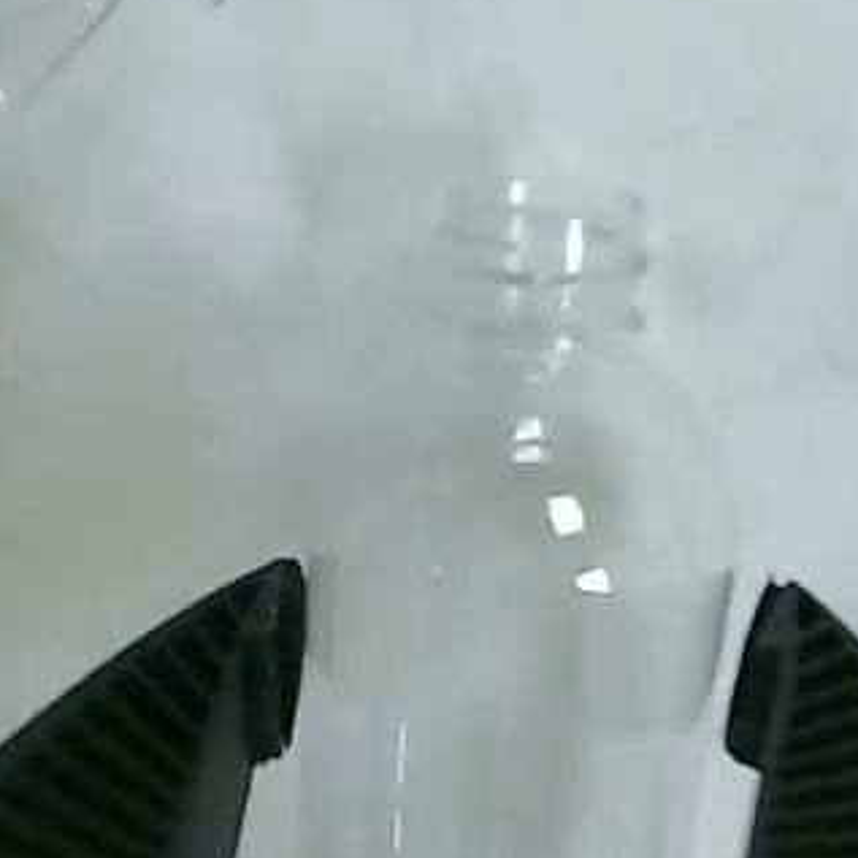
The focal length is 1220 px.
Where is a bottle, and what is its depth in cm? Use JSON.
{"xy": [531, 548], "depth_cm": 14.7}
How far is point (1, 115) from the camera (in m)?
0.134
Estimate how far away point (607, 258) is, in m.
0.139
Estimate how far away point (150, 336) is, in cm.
14.3
